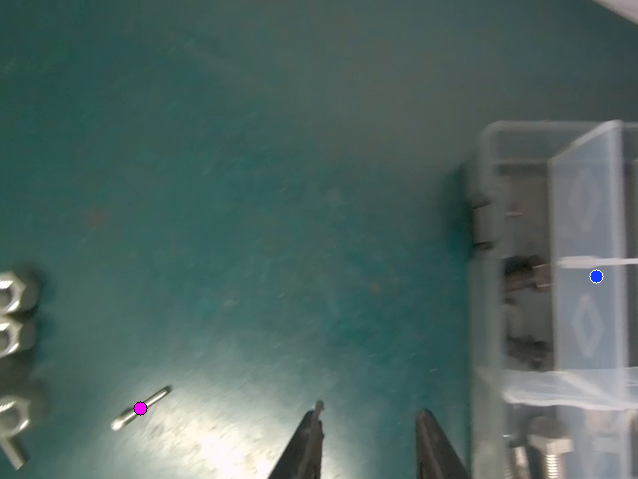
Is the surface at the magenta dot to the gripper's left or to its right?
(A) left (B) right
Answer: (A) left
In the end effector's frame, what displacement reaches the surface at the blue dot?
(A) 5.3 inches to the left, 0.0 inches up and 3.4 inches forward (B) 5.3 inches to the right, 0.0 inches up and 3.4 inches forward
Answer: (B) 5.3 inches to the right, 0.0 inches up and 3.4 inches forward
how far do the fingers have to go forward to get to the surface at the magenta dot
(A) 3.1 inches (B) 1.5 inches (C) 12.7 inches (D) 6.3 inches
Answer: (A) 3.1 inches
